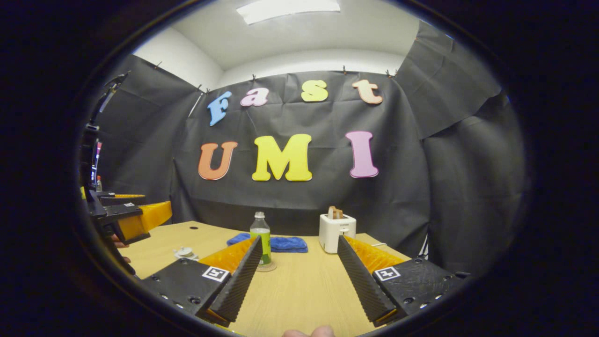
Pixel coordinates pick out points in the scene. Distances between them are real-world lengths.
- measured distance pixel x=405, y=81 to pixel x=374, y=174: 99.0 cm
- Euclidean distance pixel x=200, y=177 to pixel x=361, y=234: 116.8 cm
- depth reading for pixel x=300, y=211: 78.4 cm
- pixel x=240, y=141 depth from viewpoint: 97.4 cm
